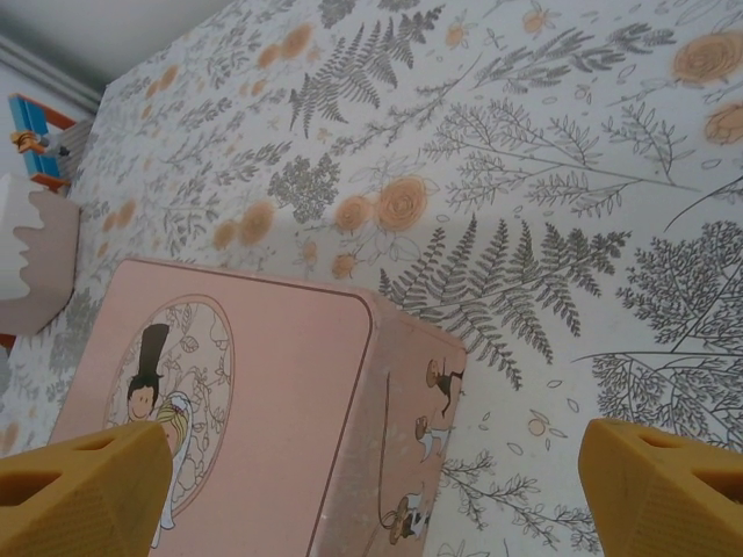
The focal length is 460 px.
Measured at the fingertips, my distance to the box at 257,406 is 12 cm.
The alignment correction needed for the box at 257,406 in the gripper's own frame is 5 cm left and 7 cm down.
